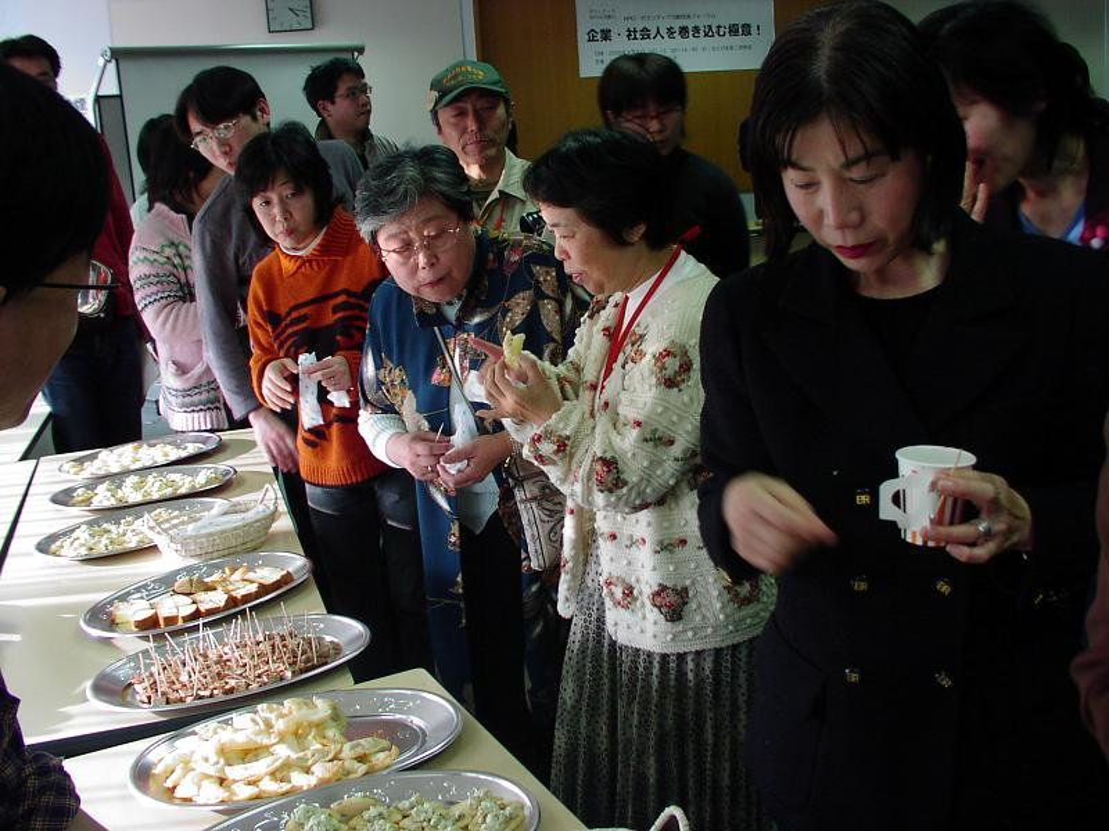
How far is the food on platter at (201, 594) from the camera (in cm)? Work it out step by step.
Opposite edges: (110, 621), (290, 569)
True size ≈ 34.6 cm
Apparent size = sqrt((290 - 110)^2 + (621 - 569)^2) = 187 px
Focal length ≈ 1050 px
Distance = focal length * true size / apparent size = 1050 * 34.6 / 187 = 194.3 cm
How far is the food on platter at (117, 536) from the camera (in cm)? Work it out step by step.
Opposite edges: (37, 546), (169, 519)
True size ≈ 31.0 cm
Apparent size = sqrt((169 - 37)^2 + (546 - 519)^2) = 135 px
Distance = focal length * true size / apparent size = 1050 * 31.0 / 135 = 241.1 cm
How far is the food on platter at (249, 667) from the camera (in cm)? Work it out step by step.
Opposite edges: (134, 696), (332, 638)
True size ≈ 32.9 cm
Apparent size = sqrt((332 - 134)^2 + (696 - 638)^2) = 206 px
Distance = focal length * true size / apparent size = 1050 * 32.9 / 206 = 167.7 cm
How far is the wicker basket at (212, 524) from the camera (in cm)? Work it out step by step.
Opposite edges: (157, 546), (279, 510)
True size ≈ 26.5 cm
Apparent size = sqrt((279 - 157)^2 + (546 - 510)^2) = 127 px
Distance = focal length * true size / apparent size = 1050 * 26.5 / 127 = 219.1 cm
